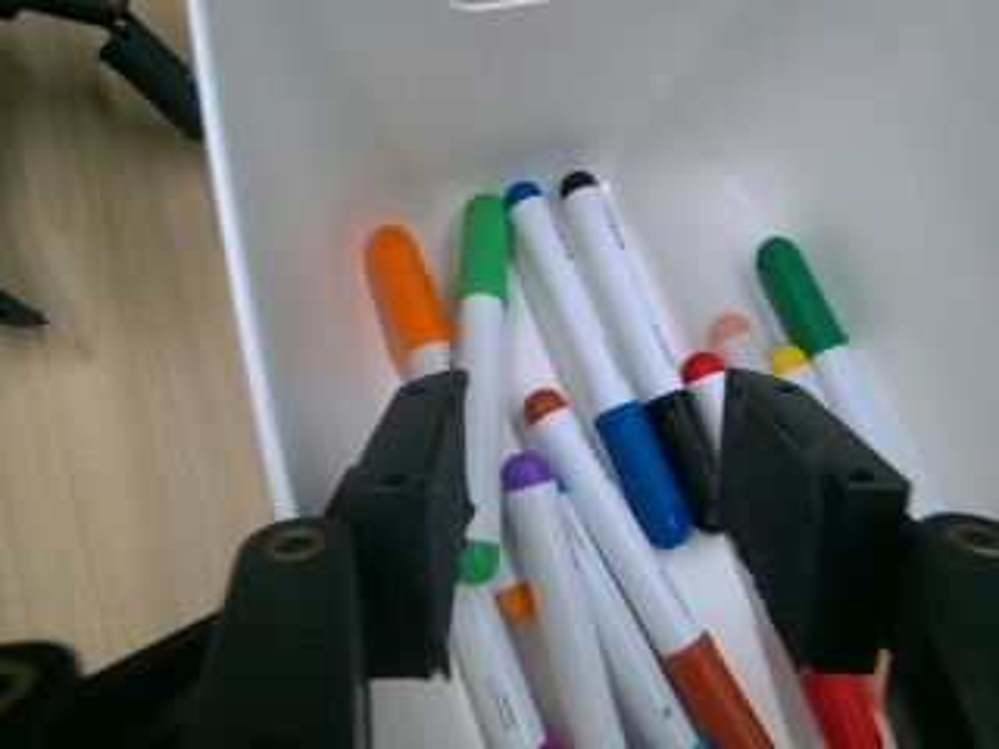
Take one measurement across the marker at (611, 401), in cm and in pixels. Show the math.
Actual size ≈ 13.2 cm
Edge pixels: (512, 189), (678, 545)
Apparent size = √((678 - 512)² + (545 - 189)²) = 393 px
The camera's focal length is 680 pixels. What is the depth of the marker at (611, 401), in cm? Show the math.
Distance = focal length · actual size / apparent size = 680 · 13.2 / 393 = 22.8 cm
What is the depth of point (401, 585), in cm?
7.3
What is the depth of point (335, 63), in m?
0.169
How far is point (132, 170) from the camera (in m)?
0.243
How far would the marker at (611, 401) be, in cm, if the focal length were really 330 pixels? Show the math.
Distance = focal length · actual size / apparent size = 330 · 13.2 / 393 = 11.1 cm
